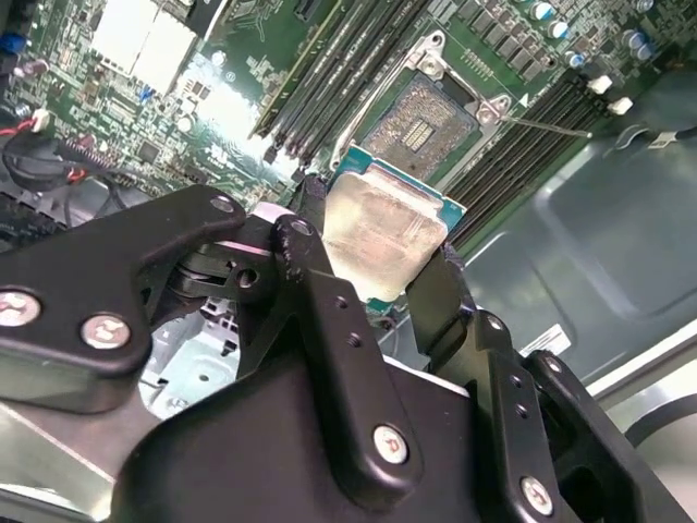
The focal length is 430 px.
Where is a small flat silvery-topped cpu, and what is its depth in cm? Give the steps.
Position in the image: (383, 231)
Opposite edges: (325, 201), (427, 261)
Apparent span = √((427 − 325)² + (261 − 201)²) = 118 px
Real span ≈ 4.1 cm
Distance from the camera = focal length × real span / apparent span = 430 × 4.1 / 118 = 14.9 cm
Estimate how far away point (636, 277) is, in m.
0.204
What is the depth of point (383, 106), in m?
0.258
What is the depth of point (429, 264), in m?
0.150
